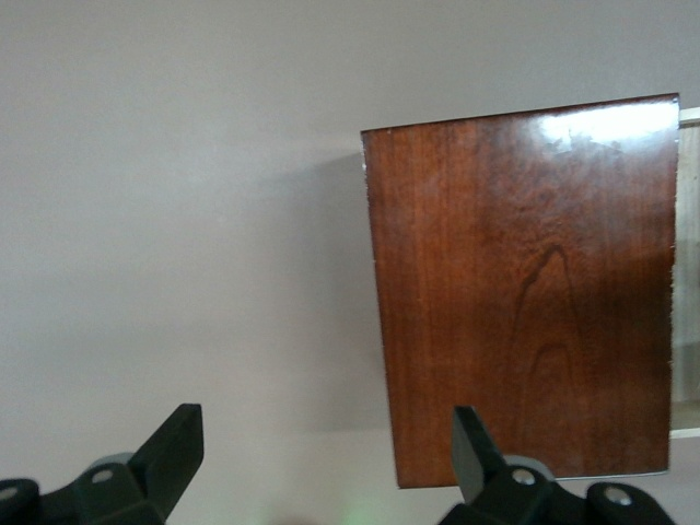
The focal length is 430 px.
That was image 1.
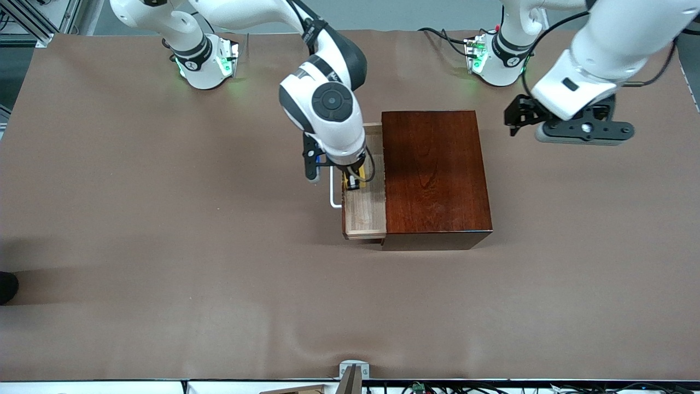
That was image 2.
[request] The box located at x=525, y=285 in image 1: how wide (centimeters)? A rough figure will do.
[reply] 25 centimetres
